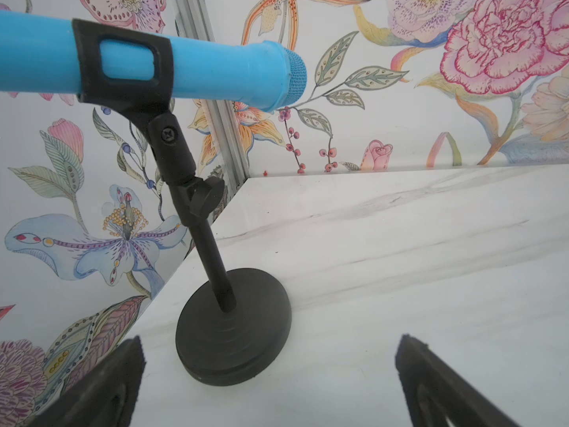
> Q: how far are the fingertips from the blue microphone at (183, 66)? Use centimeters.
About 15.2 centimeters.
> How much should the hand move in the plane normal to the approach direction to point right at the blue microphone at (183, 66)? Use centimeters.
You'd move 5.0 centimeters to the left and 8.5 centimeters up.
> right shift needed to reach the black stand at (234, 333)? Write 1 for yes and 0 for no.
0
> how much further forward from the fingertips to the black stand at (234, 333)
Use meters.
Still 0.100 meters.
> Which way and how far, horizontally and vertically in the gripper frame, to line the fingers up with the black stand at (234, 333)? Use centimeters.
To line the gripper up with the black stand at (234, 333) in its own frame, it should move 3.0 centimeters to the left and 11.2 centimeters down.
